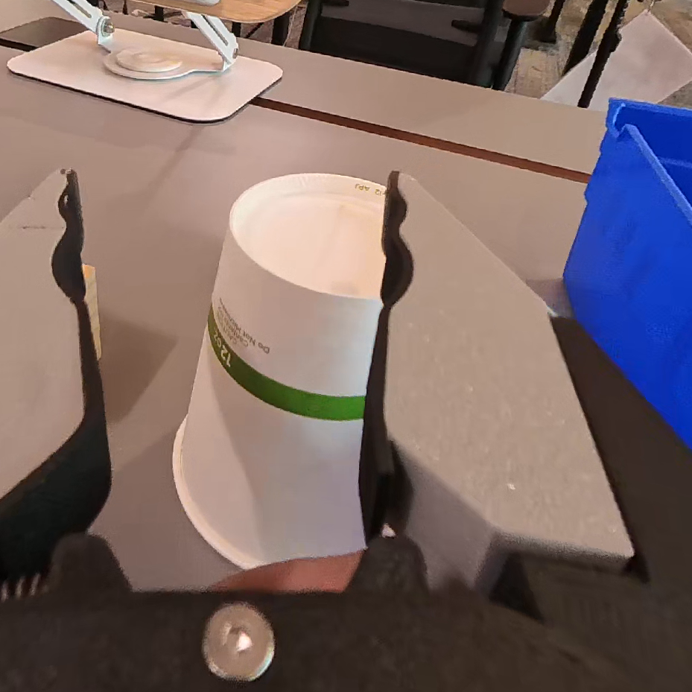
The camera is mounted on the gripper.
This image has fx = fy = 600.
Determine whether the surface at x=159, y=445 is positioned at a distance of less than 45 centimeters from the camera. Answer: Yep
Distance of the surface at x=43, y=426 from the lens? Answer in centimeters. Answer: Maybe 7.0 centimeters.
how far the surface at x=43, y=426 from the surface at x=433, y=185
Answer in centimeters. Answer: Roughly 39.5 centimeters.
